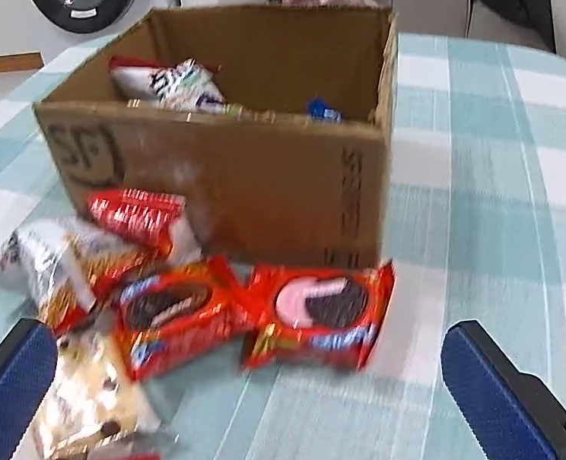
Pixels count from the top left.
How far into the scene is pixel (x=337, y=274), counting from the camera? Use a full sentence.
The picture puts pixel (x=337, y=274) at a depth of 26.3 centimetres.
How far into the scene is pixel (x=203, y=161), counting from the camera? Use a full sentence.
The picture puts pixel (x=203, y=161) at a depth of 25.5 centimetres.
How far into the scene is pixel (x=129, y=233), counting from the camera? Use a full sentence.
The picture puts pixel (x=129, y=233) at a depth of 26.5 centimetres.
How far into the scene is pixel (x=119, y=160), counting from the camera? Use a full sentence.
The picture puts pixel (x=119, y=160) at a depth of 27.6 centimetres.
